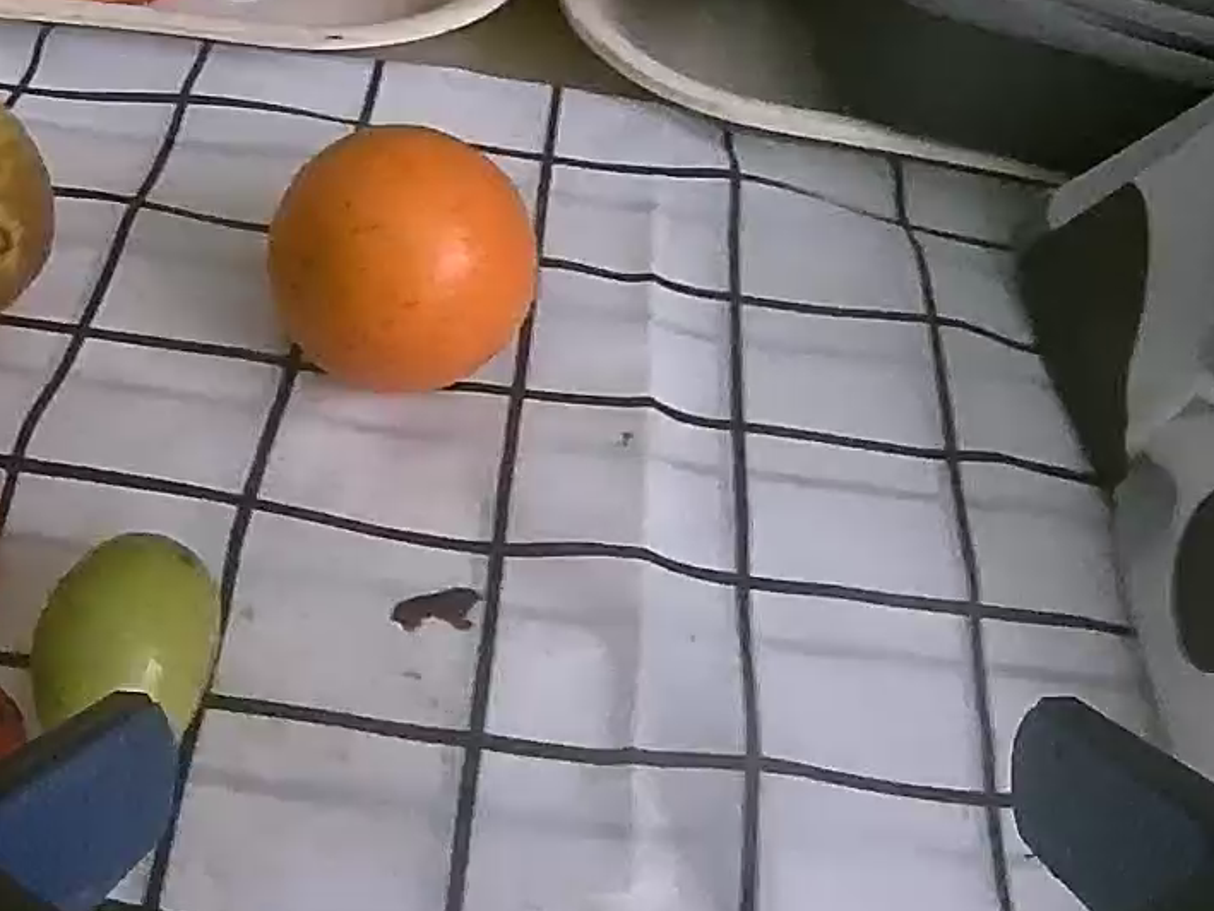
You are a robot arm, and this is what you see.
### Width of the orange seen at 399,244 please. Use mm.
The true width of the orange seen at 399,244 is 51 mm.

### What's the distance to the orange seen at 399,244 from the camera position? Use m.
In this image, the depth of the orange seen at 399,244 is roughly 0.228 m.

